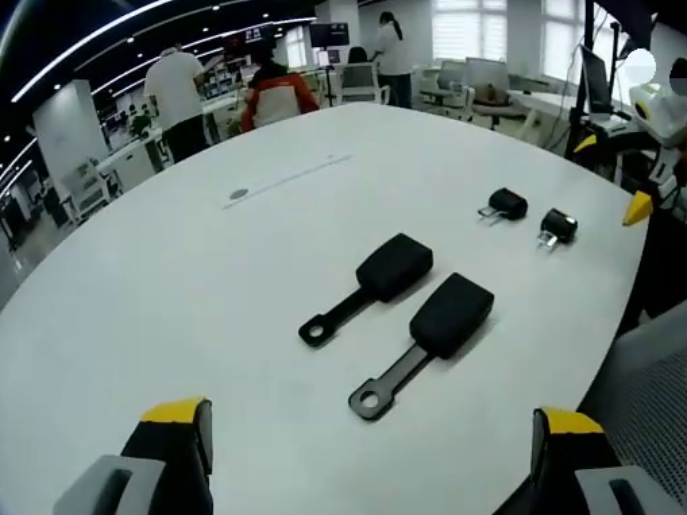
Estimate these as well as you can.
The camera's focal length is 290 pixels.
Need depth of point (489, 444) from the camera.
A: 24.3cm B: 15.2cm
B: 15.2cm
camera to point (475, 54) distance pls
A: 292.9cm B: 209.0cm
A: 292.9cm
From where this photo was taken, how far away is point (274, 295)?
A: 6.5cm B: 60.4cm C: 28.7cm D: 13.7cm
C: 28.7cm
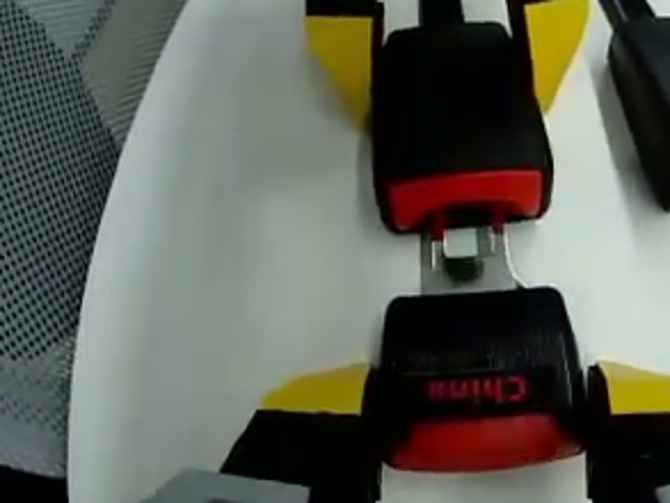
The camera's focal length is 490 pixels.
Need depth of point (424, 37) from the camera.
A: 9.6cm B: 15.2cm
B: 15.2cm
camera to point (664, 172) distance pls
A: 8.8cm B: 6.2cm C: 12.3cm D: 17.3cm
C: 12.3cm
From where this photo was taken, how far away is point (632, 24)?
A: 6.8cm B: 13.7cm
B: 13.7cm
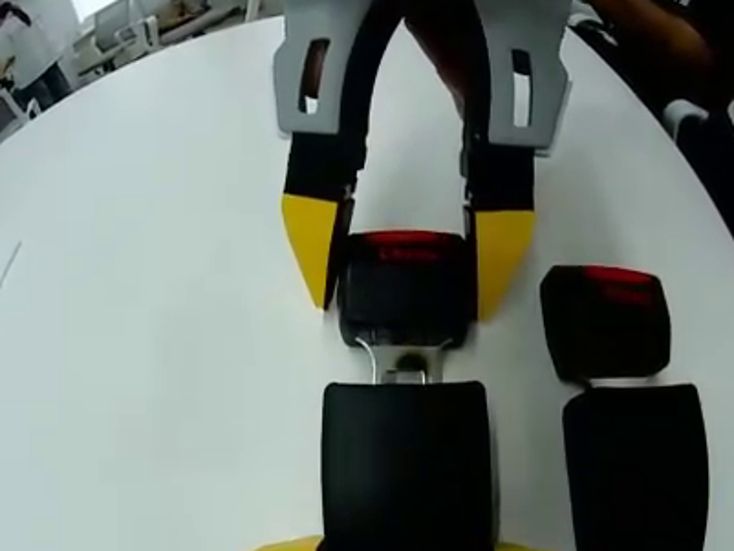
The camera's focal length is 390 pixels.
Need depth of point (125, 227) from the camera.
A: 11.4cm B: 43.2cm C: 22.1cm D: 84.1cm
C: 22.1cm
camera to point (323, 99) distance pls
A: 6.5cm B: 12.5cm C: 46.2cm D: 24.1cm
B: 12.5cm
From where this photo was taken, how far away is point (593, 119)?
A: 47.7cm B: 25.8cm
B: 25.8cm
